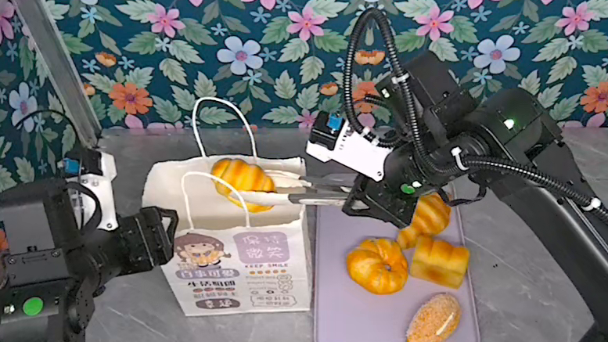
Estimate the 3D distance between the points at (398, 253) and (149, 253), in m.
0.50
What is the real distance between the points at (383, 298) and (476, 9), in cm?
54.9
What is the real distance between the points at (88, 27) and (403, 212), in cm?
76.8
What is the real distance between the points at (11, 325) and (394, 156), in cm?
38.9
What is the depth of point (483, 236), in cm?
106.3
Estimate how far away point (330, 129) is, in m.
0.61
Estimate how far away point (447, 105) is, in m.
0.54
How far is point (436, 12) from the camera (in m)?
1.05
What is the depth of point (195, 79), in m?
1.17
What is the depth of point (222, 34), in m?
1.09
